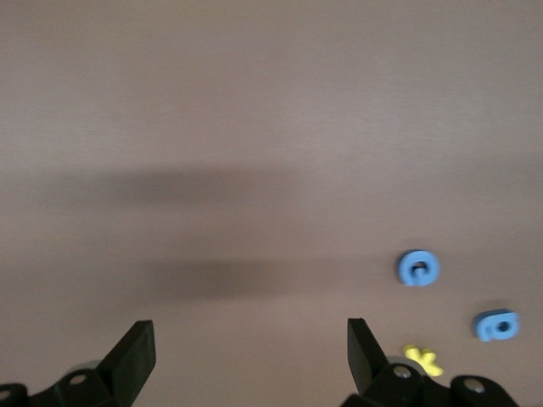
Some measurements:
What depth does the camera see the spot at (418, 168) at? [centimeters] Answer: The depth is 26.8 centimetres.
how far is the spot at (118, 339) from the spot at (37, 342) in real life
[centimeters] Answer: It comes to 7.3 centimetres.
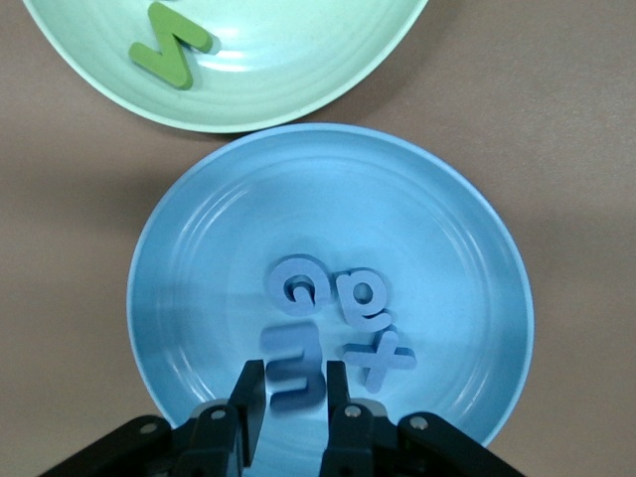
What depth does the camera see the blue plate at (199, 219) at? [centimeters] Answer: The depth is 19.4 centimetres.
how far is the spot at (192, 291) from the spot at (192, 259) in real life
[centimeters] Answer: It comes to 1.9 centimetres.
